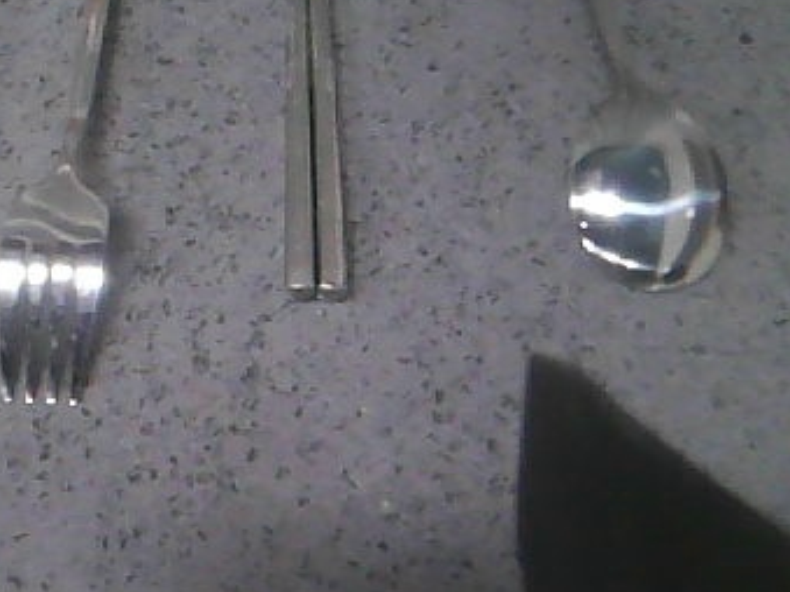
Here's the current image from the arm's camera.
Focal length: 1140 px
Q1. What is the projected distance from the fingertips to the spoon along the approach direction? [inches]
A1. 6.4

Q2. How far apart are the fingertips and the fork? [inches]
A2. 6.3

Q3. What's the horizontal offset of the spoon from the tool tip in this view? [inches]
A3. right: 3.8

